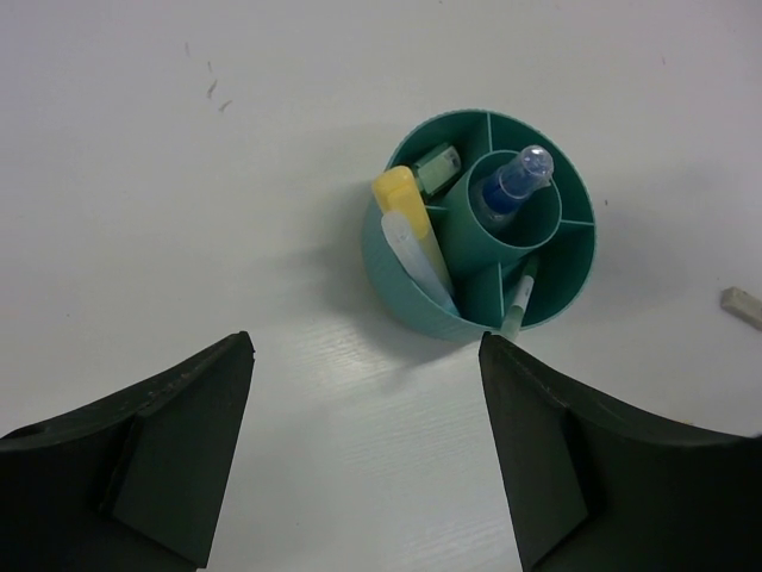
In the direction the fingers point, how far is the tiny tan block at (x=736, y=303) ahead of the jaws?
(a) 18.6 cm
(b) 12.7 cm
a
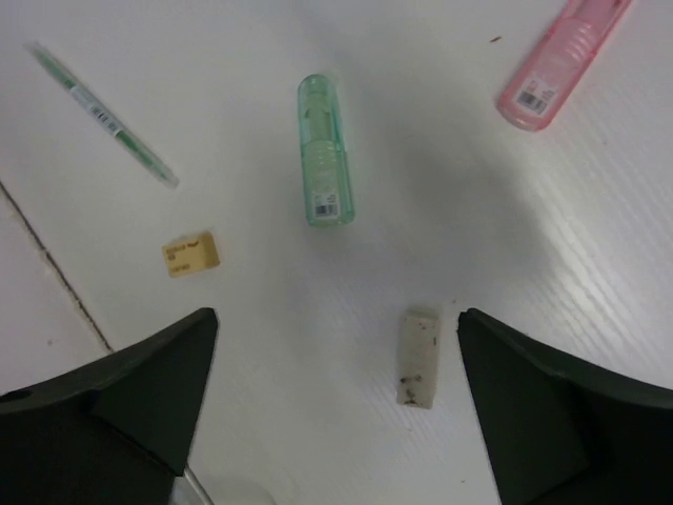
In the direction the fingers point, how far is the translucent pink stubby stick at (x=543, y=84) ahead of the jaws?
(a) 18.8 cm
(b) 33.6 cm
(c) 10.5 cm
c
